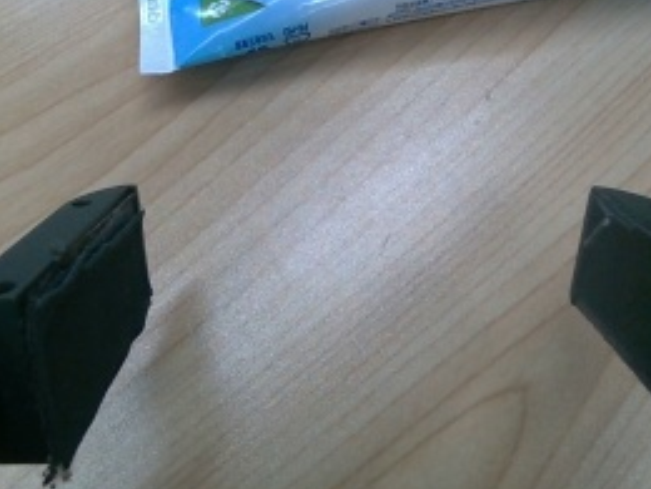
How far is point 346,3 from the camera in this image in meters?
0.132

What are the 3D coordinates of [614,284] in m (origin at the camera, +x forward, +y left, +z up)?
(0.088, -0.047, -0.006)

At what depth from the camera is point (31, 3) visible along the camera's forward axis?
150mm

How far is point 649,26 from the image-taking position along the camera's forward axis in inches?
5.96

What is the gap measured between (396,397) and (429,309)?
0.066 feet

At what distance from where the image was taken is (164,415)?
112 millimetres

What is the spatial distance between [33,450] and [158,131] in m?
0.085

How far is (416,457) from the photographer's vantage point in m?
0.110

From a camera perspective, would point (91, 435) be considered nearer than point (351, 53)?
Yes

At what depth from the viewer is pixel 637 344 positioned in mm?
85

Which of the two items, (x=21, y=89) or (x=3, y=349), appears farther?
(x=21, y=89)

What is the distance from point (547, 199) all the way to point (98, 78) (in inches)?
4.66

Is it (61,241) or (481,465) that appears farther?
(481,465)

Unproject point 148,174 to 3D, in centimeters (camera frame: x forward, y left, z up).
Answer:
(13.1, 4.3, 1.7)

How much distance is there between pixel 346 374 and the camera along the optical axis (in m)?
0.115

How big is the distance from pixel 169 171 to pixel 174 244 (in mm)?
19

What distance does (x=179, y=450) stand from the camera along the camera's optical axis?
0.359 ft

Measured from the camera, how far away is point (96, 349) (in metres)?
0.081

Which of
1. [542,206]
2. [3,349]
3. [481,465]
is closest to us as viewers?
[3,349]

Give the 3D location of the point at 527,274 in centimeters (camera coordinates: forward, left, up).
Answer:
(12.4, -4.6, -0.7)

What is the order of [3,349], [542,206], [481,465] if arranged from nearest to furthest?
[3,349]
[481,465]
[542,206]

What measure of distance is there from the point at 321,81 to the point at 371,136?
0.021m

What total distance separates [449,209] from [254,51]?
2.47 inches
